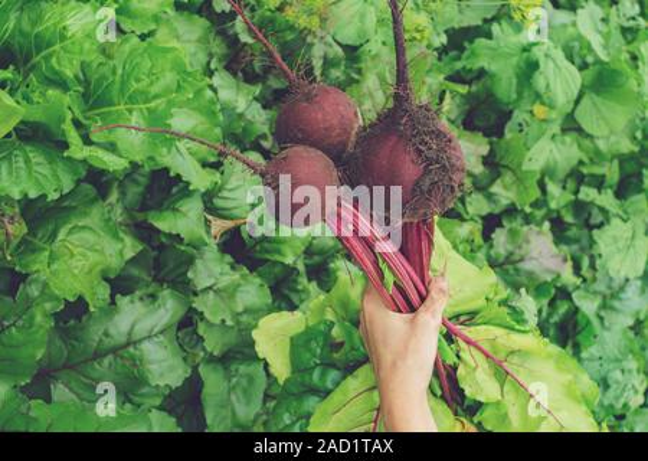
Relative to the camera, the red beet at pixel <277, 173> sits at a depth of 1001 mm.
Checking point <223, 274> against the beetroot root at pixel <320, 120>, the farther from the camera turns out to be point <223, 274>.
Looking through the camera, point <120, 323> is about 1194 mm away.
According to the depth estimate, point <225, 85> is 1281 mm from the camera.
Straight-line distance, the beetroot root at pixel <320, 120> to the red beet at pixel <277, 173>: 68 mm.
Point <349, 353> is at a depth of 1134 mm.
